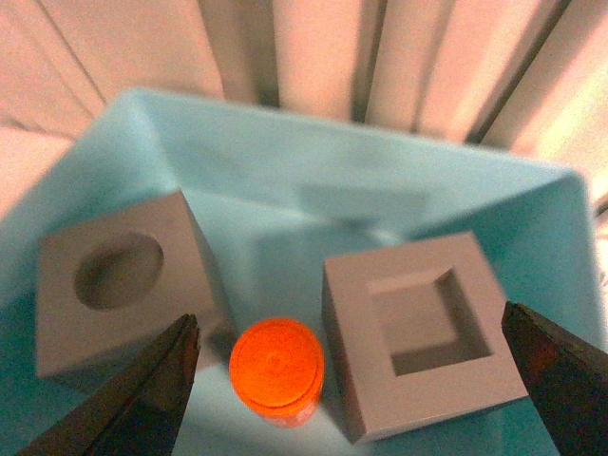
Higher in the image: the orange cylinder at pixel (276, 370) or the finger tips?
The finger tips.

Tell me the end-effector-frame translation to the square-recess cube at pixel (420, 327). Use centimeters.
Right: 5.2 centimeters, down: 7.1 centimeters, forward: 7.0 centimeters.

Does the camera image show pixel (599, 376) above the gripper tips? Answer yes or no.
No.

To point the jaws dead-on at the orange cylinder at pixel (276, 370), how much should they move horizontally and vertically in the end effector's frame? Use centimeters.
Left: 2.1 centimeters, down: 7.6 centimeters.

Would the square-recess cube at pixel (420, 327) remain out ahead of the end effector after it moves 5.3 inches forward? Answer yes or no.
No.

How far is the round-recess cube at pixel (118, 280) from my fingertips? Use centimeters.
16.7 centimeters.

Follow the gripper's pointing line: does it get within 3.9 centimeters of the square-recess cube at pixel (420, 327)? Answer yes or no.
No.

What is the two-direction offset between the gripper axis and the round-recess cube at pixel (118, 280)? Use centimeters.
Left: 11.7 centimeters, down: 6.5 centimeters.

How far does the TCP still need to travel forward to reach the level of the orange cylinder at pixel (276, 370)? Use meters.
0.046 meters.

